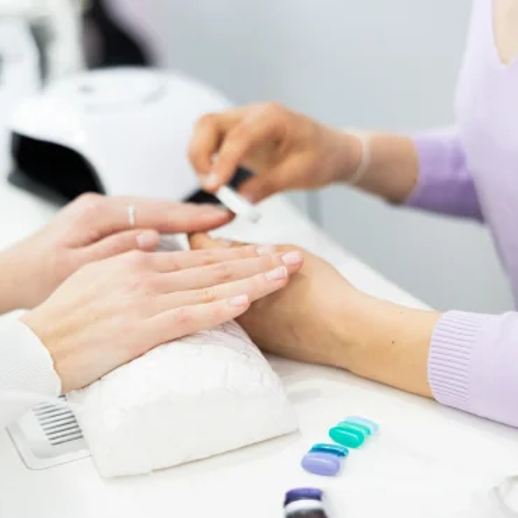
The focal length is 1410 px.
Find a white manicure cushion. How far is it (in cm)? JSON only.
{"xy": [184, 403], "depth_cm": 97.7}
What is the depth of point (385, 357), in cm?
103.8
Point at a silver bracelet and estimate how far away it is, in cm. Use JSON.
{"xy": [363, 158], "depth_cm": 131.1}
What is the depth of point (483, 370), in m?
0.99
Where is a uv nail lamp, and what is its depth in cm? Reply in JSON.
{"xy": [112, 135], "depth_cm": 136.8}
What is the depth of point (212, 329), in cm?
104.5
